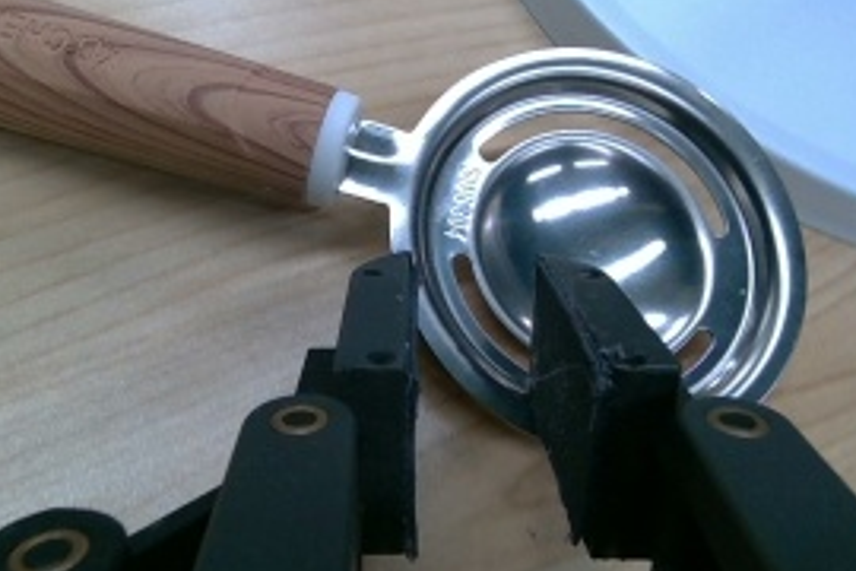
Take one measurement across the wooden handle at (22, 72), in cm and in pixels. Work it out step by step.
True span ≈ 2.1 cm
Endpoints: (7, 128), (41, 2)
Span in pixels = √((41 - 7)² + (128 - 2)²) = 131 px
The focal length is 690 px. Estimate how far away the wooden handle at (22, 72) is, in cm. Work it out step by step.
Distance = focal length · true span / span in pixels = 690 · 2.1 / 131 = 11.1 cm
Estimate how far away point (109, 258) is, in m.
0.109
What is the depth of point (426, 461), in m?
0.106
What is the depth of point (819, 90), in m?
0.156
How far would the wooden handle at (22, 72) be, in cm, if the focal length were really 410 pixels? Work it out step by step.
Distance = focal length · true span / span in pixels = 410 · 2.1 / 131 = 6.6 cm
